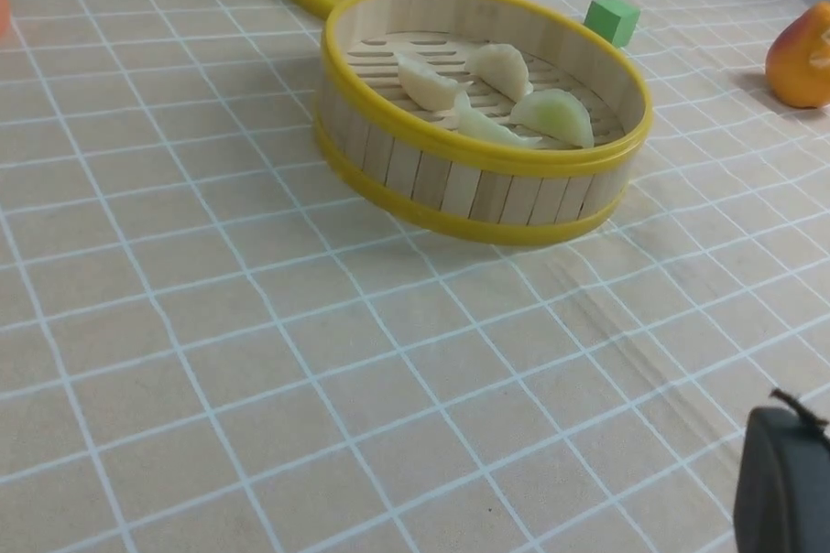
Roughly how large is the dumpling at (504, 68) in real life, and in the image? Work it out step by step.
Real size ≈ 4.9 cm
Edge pixels: (475, 49), (531, 86)
Size in the image = √((531 - 475)² + (86 - 49)²) = 67 px
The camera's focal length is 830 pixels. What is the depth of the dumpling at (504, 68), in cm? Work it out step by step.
Depth = focal length · real size / size in the image = 830 · 4.9 / 67 = 60.7 cm
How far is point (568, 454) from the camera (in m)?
0.398
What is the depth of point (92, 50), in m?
0.546
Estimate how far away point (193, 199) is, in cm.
46.4
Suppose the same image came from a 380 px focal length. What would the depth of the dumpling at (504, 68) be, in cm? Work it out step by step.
Depth = focal length · real size / size in the image = 380 · 4.9 / 67 = 27.8 cm
